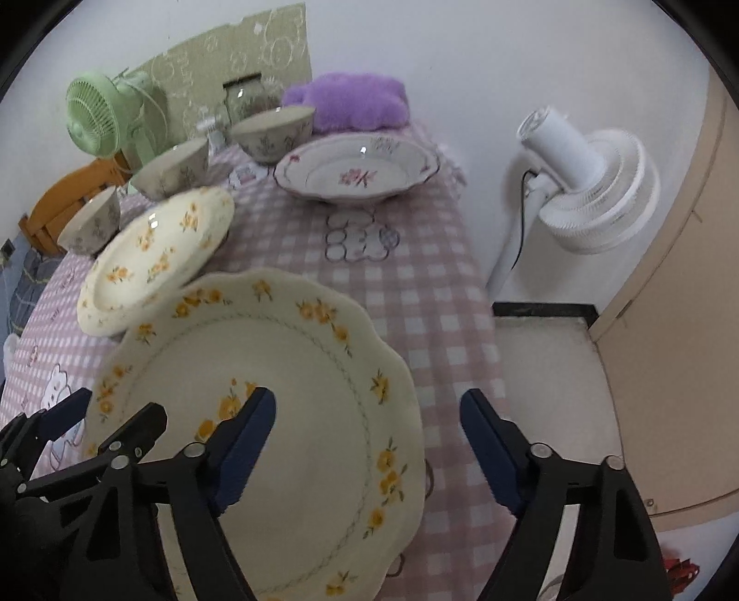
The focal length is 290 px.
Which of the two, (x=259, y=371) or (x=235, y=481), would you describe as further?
(x=259, y=371)

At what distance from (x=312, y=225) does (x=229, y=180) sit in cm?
20.2

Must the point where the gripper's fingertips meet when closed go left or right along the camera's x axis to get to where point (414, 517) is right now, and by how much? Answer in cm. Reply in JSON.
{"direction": "right", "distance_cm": 1.7}

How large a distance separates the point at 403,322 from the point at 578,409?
104.0 centimetres

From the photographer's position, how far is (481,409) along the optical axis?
0.303ft

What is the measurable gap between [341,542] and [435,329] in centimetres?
13.7

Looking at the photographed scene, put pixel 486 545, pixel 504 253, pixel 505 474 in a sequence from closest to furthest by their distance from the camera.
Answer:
pixel 505 474, pixel 486 545, pixel 504 253

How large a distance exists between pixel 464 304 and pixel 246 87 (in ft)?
1.611

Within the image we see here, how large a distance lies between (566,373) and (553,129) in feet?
3.001

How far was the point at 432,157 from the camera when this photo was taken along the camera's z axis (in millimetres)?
269

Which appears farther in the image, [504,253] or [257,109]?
[504,253]

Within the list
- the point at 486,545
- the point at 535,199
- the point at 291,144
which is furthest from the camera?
the point at 535,199

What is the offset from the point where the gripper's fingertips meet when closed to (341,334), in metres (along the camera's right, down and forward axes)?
(-0.015, -0.027, 0.023)

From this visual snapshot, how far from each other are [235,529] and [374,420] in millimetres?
100

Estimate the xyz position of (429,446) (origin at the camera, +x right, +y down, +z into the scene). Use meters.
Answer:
(0.033, 0.069, 0.139)

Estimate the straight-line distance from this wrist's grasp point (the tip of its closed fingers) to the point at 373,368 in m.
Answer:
0.014

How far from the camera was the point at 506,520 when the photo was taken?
0.357 feet

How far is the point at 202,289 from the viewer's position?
0.559 feet

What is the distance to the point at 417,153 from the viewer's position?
11.33 inches

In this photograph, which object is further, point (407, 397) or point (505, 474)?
point (407, 397)

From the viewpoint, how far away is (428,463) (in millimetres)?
134

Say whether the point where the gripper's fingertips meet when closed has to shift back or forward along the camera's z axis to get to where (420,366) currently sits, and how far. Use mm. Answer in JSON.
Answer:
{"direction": "forward", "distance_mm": 38}

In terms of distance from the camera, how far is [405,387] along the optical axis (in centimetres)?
12.5

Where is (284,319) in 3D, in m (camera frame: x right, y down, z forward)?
(-0.050, 0.001, 0.169)

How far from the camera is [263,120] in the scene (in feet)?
1.121

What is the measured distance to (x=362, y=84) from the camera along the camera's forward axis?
1.179 ft

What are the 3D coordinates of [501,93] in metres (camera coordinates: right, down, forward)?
(0.275, -0.458, 0.399)
